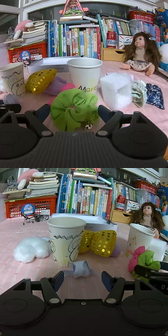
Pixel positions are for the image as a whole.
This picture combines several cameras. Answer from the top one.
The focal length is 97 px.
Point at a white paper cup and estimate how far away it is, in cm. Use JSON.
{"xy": [85, 76], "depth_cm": 18.1}
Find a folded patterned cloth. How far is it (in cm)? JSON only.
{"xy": [139, 94], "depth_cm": 16.6}
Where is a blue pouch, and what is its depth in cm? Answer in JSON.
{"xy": [154, 95], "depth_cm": 17.8}
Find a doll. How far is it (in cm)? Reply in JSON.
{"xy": [140, 54], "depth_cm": 40.5}
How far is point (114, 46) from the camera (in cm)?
55.5
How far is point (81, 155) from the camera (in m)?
0.04
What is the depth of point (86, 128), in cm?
13.8
